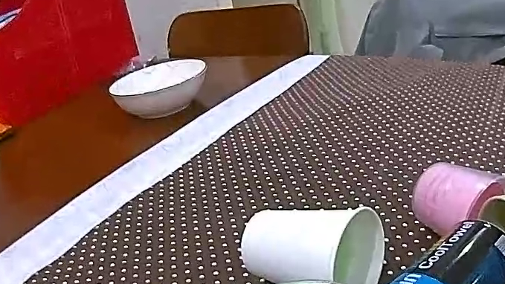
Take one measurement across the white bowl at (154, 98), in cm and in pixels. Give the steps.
Real span ≈ 14.7 cm
Edge pixels: (116, 102), (203, 79)
Span in the image = √((203 - 116)² + (102 - 79)²) = 90 px
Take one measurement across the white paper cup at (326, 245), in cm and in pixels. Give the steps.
Real span ≈ 10.7 cm
Edge pixels: (242, 236), (383, 252)
Span in the image = √((383 - 242)² + (252 - 236)²) = 142 px
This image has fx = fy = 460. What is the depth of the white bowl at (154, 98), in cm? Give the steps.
Distance from the camera = focal length × real span / span in the image = 460 × 14.7 / 90 = 75.1 cm
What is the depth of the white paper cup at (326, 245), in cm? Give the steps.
Distance from the camera = focal length × real span / span in the image = 460 × 10.7 / 142 = 34.7 cm
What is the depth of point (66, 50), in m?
0.913
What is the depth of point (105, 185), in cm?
54.4
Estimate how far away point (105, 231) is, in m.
0.454
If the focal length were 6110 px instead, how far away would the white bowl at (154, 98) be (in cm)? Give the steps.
Distance from the camera = focal length × real span / span in the image = 6110 × 14.7 / 90 = 998.0 cm
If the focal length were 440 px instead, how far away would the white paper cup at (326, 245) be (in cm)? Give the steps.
Distance from the camera = focal length × real span / span in the image = 440 × 10.7 / 142 = 33.2 cm
